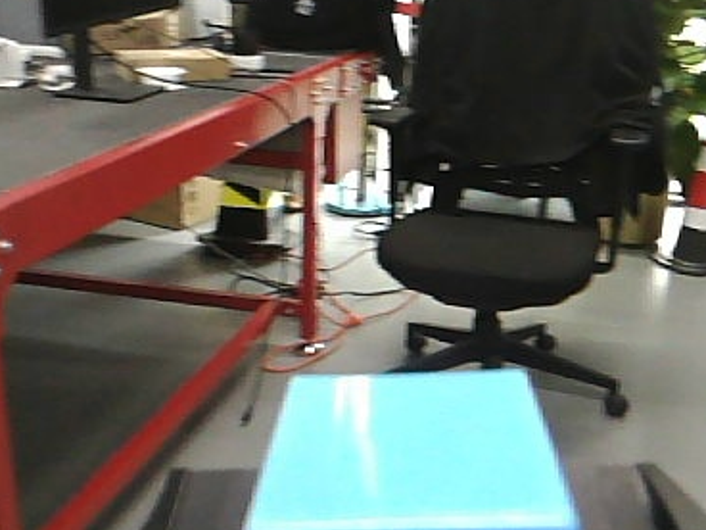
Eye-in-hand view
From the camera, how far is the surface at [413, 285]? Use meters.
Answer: 2.009m
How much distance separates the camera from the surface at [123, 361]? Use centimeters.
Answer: 251.4cm
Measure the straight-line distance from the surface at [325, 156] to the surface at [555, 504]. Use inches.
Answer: 98.2in
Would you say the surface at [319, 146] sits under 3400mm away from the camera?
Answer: yes
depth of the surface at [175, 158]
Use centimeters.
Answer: 167.4cm
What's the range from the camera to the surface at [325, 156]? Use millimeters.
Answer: 2559mm
